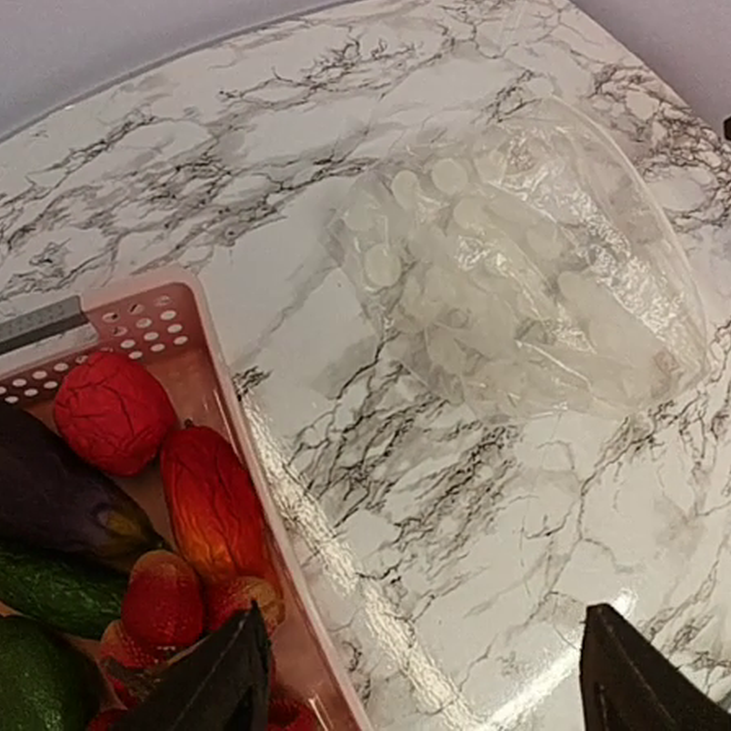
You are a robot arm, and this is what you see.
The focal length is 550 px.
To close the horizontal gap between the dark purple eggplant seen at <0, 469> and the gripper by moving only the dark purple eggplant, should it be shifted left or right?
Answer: right
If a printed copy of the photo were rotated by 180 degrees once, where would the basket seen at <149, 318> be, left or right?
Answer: right
